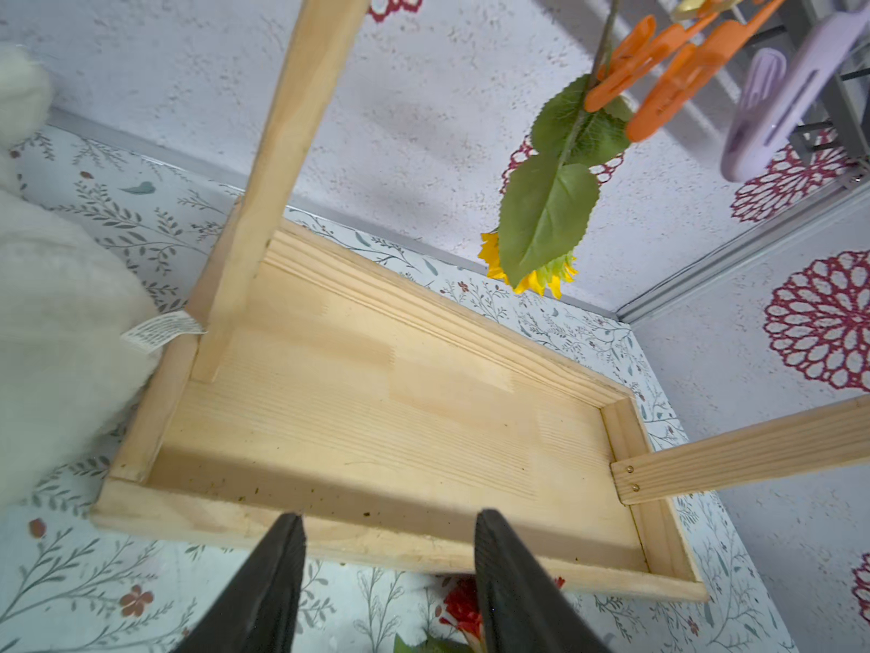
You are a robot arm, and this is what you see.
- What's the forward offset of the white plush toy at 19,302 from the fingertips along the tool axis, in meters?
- It's 0.069 m.
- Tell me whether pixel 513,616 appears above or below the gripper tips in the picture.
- Pixel 513,616 appears below the gripper tips in the picture.
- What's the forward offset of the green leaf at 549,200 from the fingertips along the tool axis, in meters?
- It's 0.176 m.
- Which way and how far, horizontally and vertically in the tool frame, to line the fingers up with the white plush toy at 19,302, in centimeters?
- The gripper should go 14.8 cm to the left and 3.1 cm up.
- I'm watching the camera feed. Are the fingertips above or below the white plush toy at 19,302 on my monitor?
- The fingertips appear below the white plush toy at 19,302 in the shot.
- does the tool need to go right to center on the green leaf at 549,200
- yes
